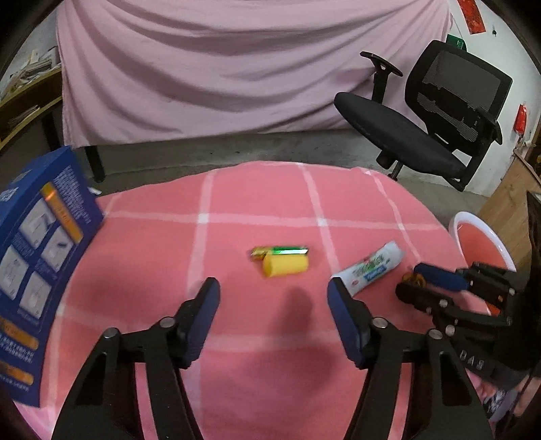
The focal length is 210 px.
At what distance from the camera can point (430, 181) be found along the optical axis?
1.395m

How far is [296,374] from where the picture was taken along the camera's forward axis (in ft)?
0.308

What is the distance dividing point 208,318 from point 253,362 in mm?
36

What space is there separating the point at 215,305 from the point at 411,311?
0.147 m

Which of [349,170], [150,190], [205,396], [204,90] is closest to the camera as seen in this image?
[205,396]

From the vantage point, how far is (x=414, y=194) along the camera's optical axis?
3.976ft

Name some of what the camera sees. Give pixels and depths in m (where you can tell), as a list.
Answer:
- pink curtain [219, 61]: 0.588 m
- black office chair [425, 137]: 0.491 m
- yellow cylinder [286, 265]: 0.139 m
- flattened white box [370, 268]: 0.156 m
- pink checked tablecloth [257, 203]: 0.187 m
- blue carton [32, 257]

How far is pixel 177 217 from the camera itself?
0.531 ft

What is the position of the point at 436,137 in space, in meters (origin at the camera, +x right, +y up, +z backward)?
(0.742, 0.407, -0.649)

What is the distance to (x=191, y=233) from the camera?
0.153 metres

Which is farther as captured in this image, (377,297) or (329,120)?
(329,120)

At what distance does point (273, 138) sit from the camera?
0.981m

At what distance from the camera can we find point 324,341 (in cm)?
11.0

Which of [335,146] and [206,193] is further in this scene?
[335,146]

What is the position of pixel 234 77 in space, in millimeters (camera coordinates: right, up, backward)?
(-146, 594, -649)

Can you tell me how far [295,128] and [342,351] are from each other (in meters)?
0.936

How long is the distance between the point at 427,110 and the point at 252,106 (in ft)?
2.565

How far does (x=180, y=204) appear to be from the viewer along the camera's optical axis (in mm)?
173
